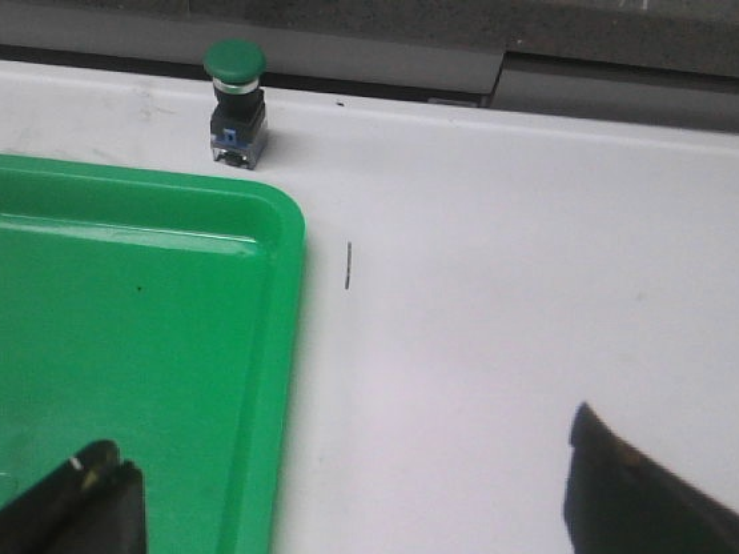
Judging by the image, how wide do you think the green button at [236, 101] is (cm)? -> ~3.3 cm
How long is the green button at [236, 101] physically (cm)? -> ~7.8 cm
